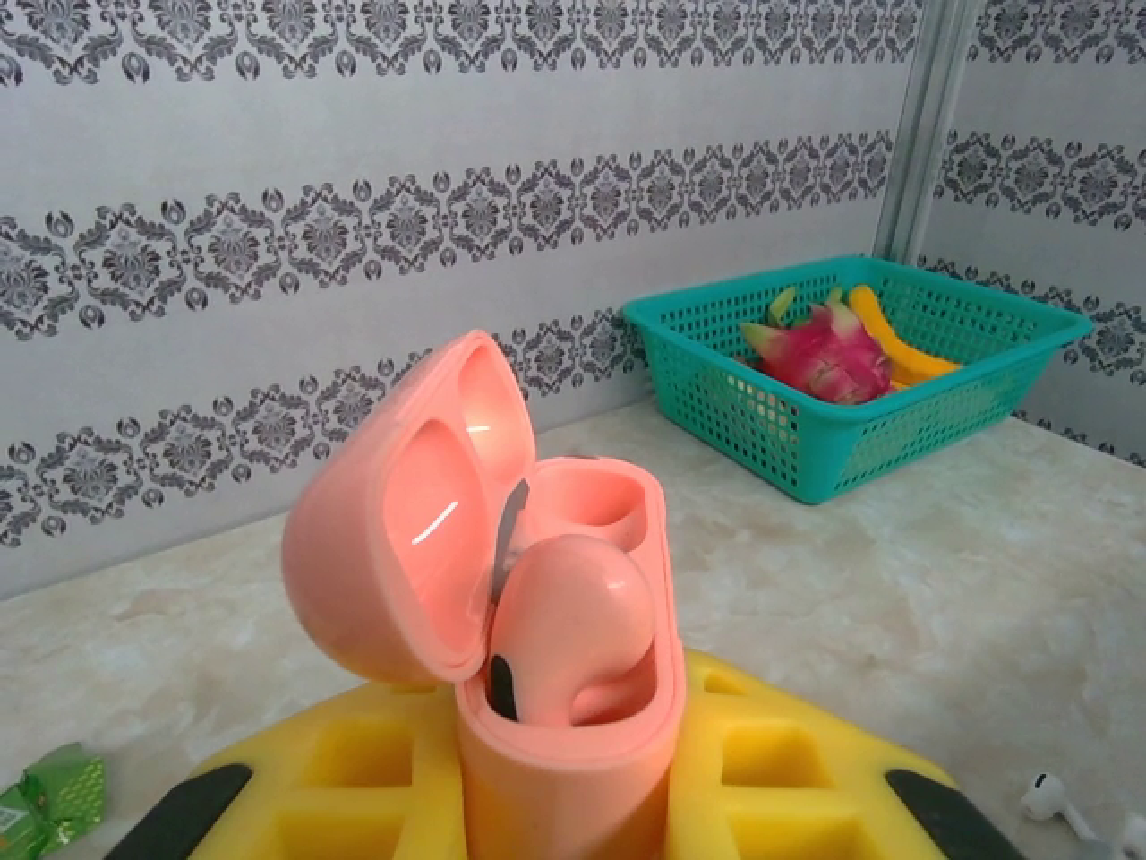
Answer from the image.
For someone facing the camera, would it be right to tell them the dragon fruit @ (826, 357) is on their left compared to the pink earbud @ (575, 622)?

yes

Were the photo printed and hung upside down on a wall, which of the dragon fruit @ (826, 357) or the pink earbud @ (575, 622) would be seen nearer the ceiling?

the pink earbud

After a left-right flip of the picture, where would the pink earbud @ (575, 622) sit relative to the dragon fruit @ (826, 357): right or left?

right

